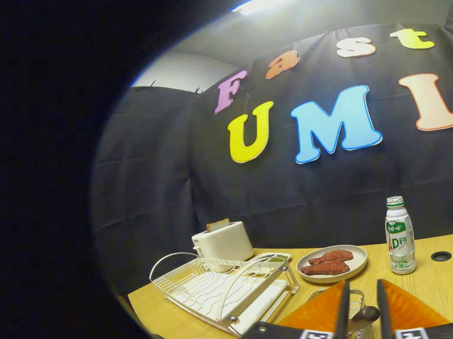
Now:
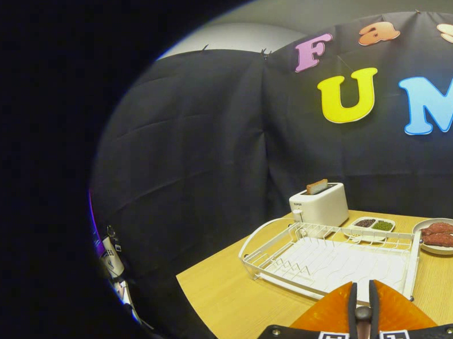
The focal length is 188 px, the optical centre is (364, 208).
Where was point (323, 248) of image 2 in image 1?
[216, 279]
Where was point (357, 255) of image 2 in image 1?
[237, 285]
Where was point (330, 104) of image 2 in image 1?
[235, 144]
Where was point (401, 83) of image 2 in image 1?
[292, 112]
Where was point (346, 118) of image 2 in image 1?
[247, 157]
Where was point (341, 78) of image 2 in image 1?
[245, 116]
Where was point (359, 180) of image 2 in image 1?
[262, 218]
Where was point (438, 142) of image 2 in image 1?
[328, 165]
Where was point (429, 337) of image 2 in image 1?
on the gripper
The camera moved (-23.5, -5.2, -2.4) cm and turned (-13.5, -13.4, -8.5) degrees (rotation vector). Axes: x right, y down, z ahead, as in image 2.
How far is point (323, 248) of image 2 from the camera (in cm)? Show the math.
In image 1: (216, 279)
Lens distortion: too large to triangulate
Depth ≈ 56.0 cm
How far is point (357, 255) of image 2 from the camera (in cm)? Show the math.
In image 1: (237, 285)
Lens distortion: too large to triangulate
Depth ≈ 51.5 cm
